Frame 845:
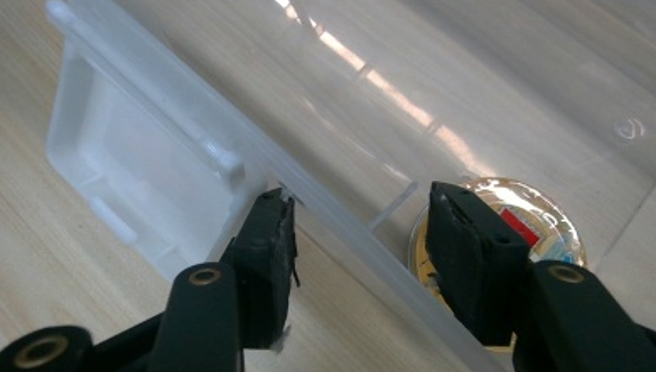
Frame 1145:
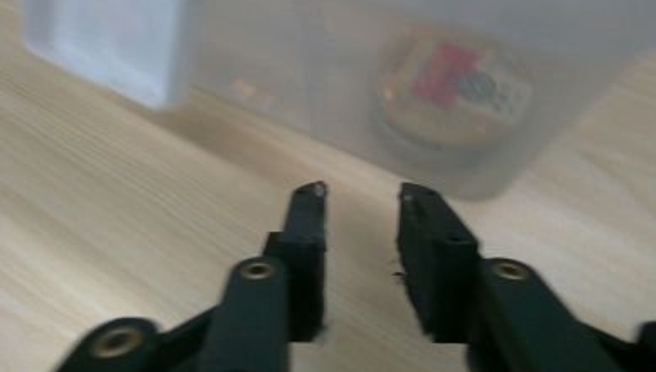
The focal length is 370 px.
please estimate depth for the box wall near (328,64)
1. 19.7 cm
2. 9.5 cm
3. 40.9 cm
1
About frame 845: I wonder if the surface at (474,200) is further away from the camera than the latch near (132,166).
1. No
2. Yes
1
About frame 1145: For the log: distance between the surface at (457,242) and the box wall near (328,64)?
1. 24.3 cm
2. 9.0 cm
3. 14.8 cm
3
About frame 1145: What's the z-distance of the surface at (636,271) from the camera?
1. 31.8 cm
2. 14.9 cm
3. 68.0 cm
2
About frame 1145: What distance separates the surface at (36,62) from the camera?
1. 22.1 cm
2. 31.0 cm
1
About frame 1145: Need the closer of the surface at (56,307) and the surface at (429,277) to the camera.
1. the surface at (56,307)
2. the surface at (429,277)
2
